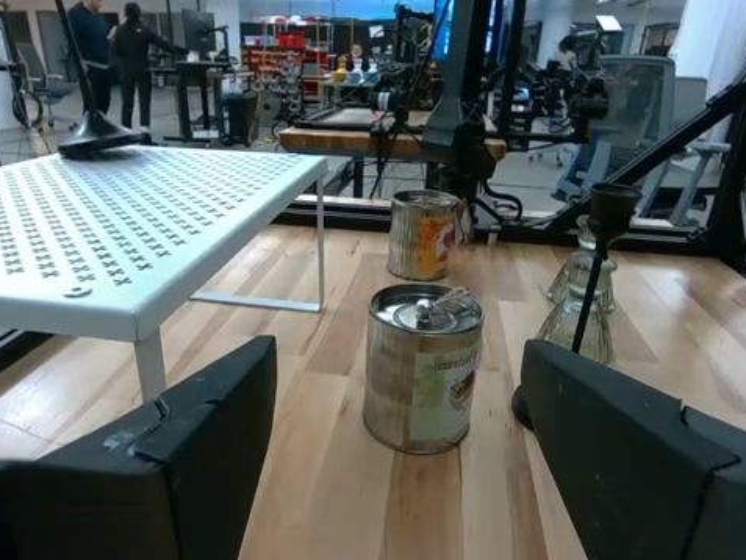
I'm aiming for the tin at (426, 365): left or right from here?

right

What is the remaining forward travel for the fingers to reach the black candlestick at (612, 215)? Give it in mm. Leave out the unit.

210

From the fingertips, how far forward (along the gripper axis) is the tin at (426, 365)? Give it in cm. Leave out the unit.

17.4

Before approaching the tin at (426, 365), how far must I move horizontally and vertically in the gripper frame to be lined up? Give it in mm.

right 29 and down 95

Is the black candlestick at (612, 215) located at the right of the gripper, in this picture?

Yep

